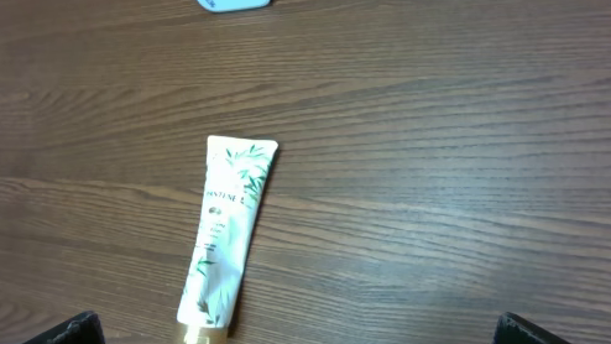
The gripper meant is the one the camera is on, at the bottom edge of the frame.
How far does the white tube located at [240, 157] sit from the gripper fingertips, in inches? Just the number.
12.6

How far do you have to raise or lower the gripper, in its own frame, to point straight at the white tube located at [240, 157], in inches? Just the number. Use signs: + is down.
2.7

